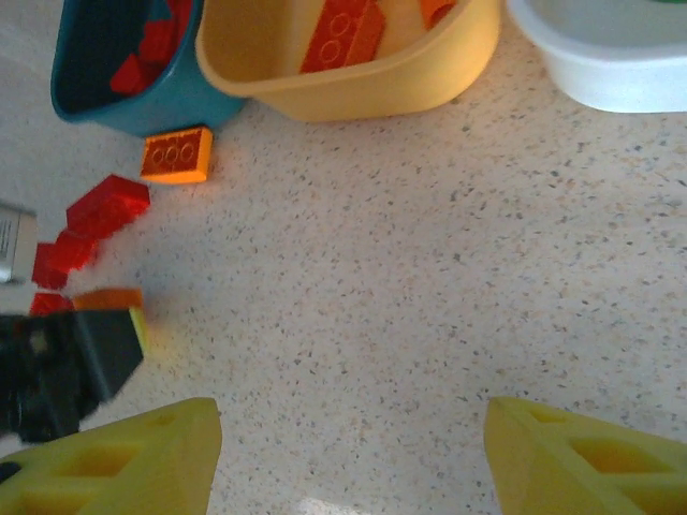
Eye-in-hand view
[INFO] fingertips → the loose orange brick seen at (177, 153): 262 mm
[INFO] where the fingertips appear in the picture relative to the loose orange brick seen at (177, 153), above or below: below
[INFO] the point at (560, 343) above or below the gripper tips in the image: above
